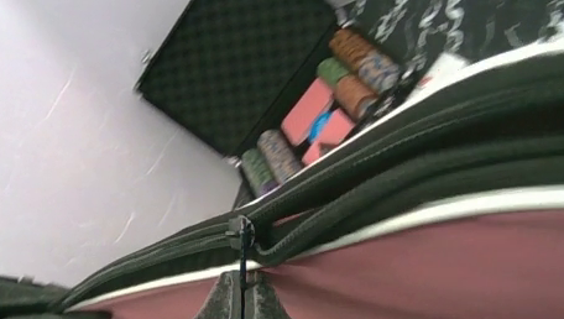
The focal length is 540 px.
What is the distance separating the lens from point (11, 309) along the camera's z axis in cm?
30.5

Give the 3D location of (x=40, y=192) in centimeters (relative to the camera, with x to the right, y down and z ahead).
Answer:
(-37.3, 5.0, 80.2)

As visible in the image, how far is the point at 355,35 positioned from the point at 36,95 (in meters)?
0.489

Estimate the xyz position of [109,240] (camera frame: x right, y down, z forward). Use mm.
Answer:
(-286, 134, 861)

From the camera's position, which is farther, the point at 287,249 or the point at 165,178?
the point at 165,178

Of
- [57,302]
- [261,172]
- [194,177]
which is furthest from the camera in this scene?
[194,177]

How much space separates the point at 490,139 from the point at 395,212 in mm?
26

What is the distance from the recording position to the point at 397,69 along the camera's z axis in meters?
0.694

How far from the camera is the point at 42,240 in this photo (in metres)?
0.799

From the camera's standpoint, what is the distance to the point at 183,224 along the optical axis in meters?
0.944

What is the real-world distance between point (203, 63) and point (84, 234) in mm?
334

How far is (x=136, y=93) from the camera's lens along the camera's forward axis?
0.877 m

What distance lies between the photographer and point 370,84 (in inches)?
28.43

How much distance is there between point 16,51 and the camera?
0.798 m

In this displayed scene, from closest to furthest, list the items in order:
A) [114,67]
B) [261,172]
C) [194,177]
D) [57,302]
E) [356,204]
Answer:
[356,204] → [57,302] → [261,172] → [114,67] → [194,177]

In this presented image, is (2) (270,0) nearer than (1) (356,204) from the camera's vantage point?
No

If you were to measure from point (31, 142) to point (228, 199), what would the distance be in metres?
0.361

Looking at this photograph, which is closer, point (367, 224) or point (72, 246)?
point (367, 224)

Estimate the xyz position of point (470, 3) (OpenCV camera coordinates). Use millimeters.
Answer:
(235, -194, 706)

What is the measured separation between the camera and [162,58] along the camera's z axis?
859mm

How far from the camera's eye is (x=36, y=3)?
0.822 meters

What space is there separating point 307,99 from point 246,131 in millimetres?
124

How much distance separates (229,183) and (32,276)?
382mm
